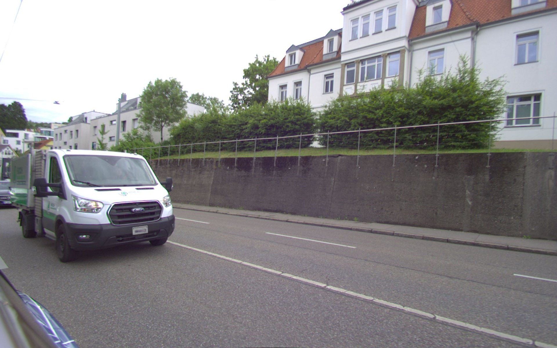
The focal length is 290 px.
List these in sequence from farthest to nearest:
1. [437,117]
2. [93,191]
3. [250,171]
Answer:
[250,171]
[437,117]
[93,191]

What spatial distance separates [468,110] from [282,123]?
31.5ft

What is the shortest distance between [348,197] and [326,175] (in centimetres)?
145

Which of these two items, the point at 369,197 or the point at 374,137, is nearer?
the point at 369,197

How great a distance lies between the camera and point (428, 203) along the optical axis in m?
10.2

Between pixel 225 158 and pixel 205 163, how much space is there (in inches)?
75.3

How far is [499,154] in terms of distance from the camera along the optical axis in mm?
9168

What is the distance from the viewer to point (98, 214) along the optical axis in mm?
5969

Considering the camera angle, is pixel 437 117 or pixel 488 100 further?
pixel 437 117

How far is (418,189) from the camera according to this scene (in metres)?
10.5

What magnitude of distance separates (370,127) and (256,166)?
6335 mm

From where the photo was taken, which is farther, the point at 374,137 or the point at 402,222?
the point at 374,137

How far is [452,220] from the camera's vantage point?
9.62m

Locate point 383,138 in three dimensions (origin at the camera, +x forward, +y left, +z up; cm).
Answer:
(1408, -531, 163)

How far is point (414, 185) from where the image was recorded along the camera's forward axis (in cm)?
1062

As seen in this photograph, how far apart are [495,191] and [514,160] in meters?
1.04

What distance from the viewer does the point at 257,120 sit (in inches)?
785

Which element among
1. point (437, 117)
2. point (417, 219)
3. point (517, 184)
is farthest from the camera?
point (437, 117)

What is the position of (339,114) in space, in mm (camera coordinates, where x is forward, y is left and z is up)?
(15765, -3565, 3123)

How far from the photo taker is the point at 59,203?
5.66 metres

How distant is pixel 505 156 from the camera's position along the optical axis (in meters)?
9.04

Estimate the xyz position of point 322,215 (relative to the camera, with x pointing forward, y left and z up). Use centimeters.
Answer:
(1289, -215, -182)

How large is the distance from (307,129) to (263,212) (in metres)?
6.00
